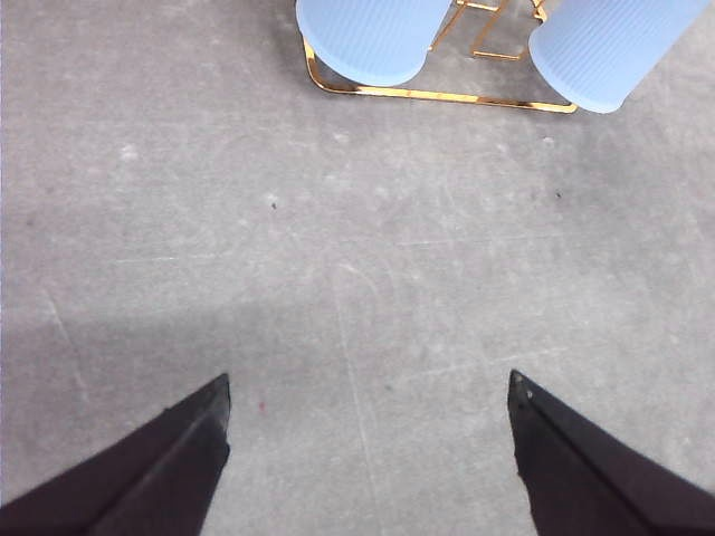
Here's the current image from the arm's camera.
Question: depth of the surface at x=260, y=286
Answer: Measured from the camera, the surface at x=260, y=286 is 0.274 m away.

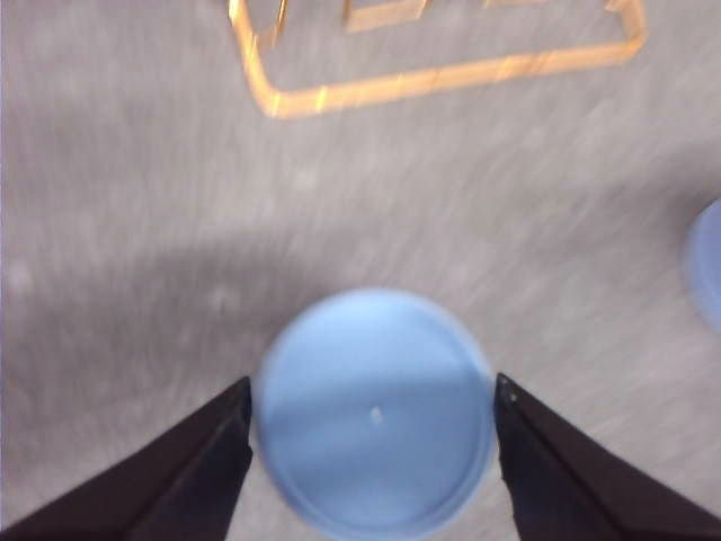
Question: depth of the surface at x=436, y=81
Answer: Measured from the camera, the surface at x=436, y=81 is 0.276 m away.

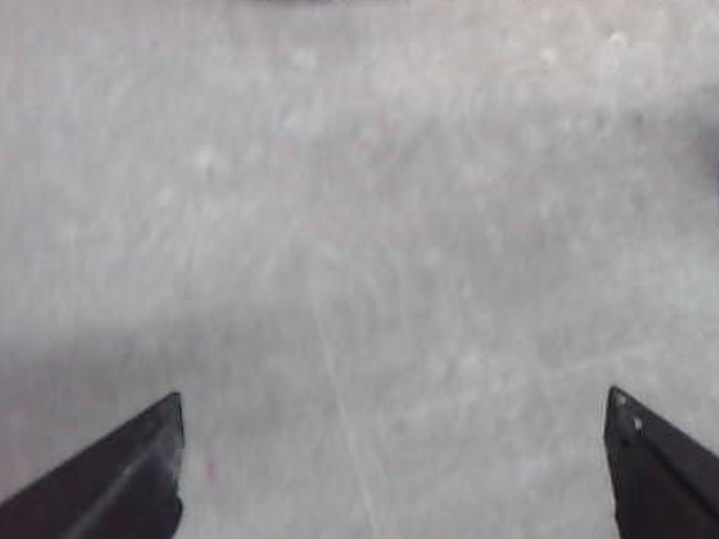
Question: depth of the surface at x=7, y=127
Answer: Measured from the camera, the surface at x=7, y=127 is 0.282 m away.

